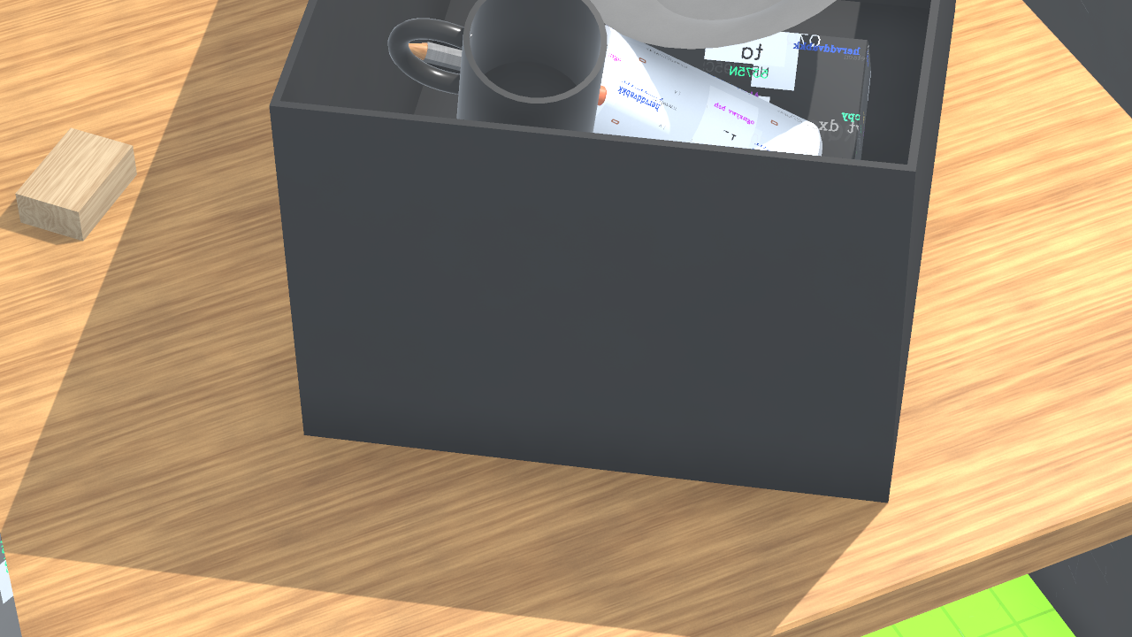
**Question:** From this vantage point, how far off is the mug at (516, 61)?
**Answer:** Approx. 1.54 m

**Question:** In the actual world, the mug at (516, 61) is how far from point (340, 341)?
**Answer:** Approx. 0.16 m

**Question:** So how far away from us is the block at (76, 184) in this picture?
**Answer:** Approx. 1.71 m

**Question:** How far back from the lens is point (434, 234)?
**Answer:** Approx. 1.49 m

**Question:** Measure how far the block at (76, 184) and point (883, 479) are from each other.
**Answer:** Approx. 0.48 m

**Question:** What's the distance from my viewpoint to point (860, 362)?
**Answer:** Approx. 1.50 m

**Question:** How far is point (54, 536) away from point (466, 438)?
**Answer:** Approx. 0.21 m

